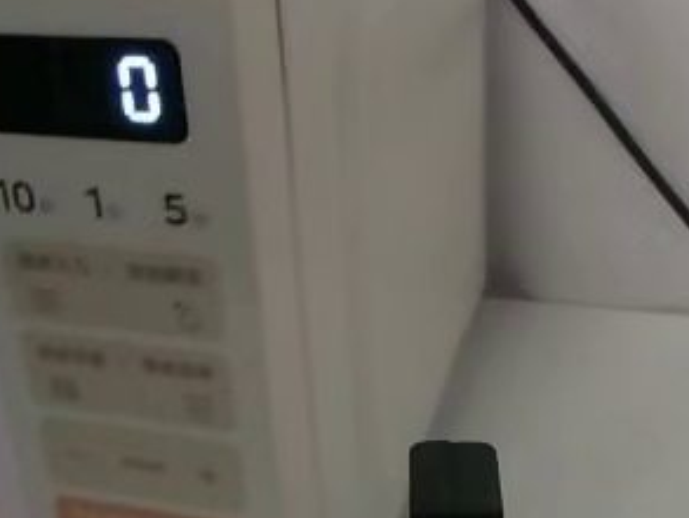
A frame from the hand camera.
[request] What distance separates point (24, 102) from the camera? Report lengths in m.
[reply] Roughly 0.212 m
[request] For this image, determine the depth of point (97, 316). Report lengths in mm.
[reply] Roughly 235 mm
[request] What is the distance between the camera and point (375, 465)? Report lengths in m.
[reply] Roughly 0.325 m
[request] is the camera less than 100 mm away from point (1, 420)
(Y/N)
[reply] N
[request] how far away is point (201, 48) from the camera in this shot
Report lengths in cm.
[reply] Roughly 19.3 cm
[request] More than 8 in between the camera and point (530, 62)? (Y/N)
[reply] Y
